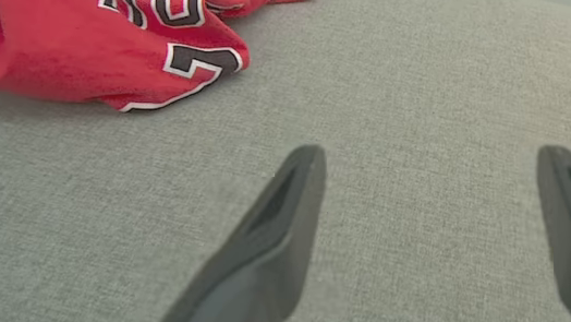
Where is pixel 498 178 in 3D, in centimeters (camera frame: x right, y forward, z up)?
(10.5, 25.1, -0.9)

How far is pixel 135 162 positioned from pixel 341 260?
0.343ft

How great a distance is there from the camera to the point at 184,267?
22.1cm

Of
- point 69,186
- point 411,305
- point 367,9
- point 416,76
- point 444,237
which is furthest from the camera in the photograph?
point 367,9

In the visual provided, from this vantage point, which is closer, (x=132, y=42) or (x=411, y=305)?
(x=411, y=305)

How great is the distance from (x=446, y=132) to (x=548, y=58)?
127 millimetres

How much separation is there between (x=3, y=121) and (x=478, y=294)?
231 millimetres

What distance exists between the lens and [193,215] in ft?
0.779

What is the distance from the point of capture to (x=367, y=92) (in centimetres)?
29.9

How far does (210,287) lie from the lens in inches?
3.06

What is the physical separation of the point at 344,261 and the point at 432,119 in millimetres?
104

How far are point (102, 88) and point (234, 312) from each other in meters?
0.213

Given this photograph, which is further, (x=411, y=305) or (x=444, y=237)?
(x=444, y=237)

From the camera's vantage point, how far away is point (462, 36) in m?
0.353

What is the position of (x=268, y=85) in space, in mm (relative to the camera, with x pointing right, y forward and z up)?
(-8, 300, 42)

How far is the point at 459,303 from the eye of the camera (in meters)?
0.206

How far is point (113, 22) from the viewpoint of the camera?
0.267 metres

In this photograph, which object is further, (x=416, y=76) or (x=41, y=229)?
(x=416, y=76)

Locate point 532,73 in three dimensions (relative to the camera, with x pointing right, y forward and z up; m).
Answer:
(0.159, 0.322, 0.057)

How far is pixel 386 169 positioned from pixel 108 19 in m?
0.146

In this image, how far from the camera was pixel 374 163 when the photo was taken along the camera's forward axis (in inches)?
10.14

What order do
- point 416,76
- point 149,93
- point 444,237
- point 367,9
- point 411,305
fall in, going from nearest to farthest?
1. point 411,305
2. point 444,237
3. point 149,93
4. point 416,76
5. point 367,9

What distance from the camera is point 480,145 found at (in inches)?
10.53
